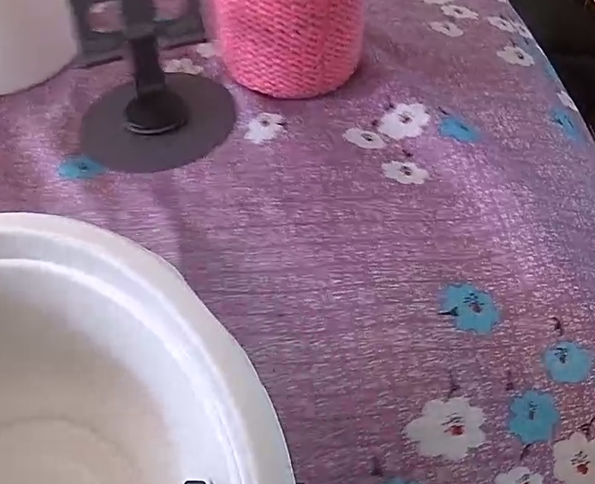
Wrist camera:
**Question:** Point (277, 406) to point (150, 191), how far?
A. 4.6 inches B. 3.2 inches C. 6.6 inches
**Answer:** A

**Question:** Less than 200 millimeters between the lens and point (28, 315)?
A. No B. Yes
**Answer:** B

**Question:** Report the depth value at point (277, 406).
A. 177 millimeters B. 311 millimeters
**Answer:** A

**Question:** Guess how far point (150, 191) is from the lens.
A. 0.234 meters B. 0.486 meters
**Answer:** A

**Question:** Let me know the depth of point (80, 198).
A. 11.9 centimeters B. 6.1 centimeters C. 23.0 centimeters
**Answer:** C

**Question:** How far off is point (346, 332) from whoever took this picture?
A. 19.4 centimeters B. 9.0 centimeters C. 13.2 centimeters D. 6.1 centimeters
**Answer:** A

